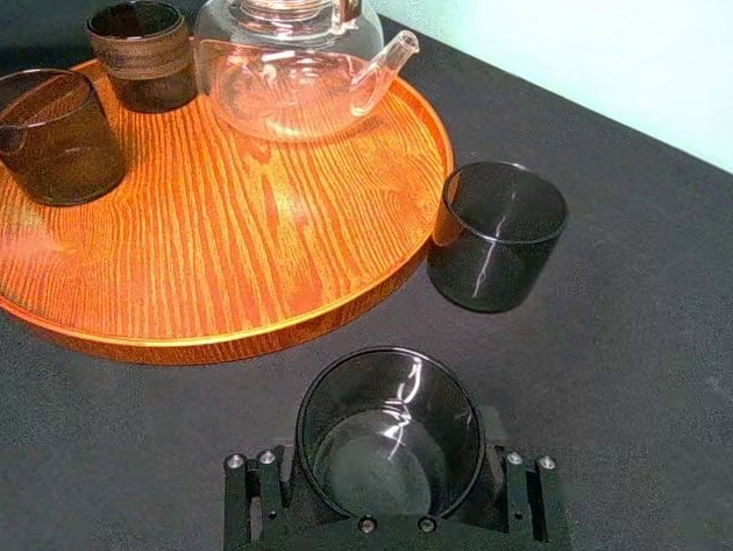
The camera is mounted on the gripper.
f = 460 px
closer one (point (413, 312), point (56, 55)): point (413, 312)
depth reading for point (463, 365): 23.8 cm
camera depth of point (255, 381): 22.8 cm
